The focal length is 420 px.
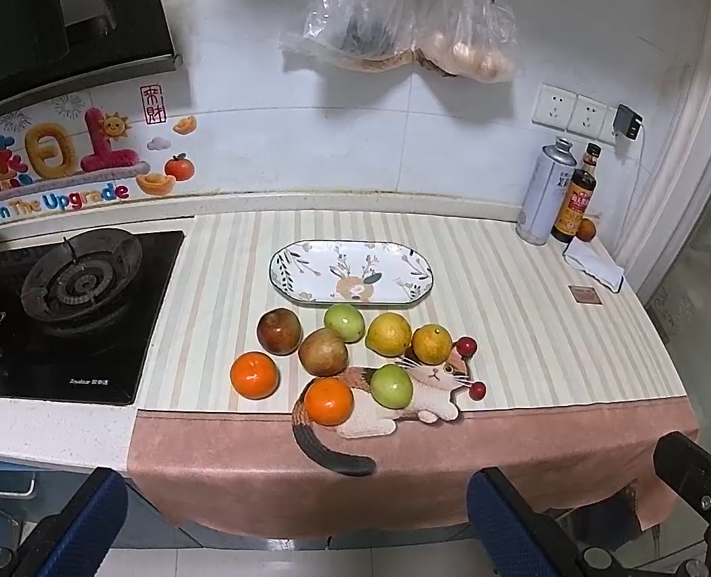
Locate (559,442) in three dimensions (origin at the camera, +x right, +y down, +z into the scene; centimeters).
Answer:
(31.4, 21.4, 53.4)

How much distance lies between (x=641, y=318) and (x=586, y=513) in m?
0.72

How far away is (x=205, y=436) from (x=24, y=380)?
345 millimetres

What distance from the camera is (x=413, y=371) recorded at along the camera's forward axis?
0.60 m

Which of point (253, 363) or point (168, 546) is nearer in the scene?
point (253, 363)

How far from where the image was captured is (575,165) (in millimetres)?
752

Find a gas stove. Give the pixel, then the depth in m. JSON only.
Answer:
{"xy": [37, 323], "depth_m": 0.585}

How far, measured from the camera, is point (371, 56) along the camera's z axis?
579mm

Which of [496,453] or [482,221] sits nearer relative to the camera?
[496,453]

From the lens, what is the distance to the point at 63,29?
0.35m

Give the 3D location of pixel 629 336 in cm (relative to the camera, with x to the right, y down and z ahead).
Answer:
(57.1, 7.3, 71.5)

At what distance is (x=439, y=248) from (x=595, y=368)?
0.38 meters

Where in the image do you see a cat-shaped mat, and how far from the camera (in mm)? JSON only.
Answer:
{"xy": [428, 394], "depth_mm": 576}

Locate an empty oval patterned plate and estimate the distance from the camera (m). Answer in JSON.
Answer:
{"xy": [293, 269], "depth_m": 0.725}

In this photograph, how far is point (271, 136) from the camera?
2.487 feet

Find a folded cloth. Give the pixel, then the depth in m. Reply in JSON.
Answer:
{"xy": [596, 269], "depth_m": 0.827}

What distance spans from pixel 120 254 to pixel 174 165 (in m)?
0.22

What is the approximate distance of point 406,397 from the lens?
534 millimetres

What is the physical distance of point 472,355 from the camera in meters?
0.62

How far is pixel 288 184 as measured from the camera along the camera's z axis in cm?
84.0

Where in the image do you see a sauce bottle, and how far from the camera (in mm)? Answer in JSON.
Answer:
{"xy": [577, 198], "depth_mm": 826}

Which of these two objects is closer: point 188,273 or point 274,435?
point 274,435
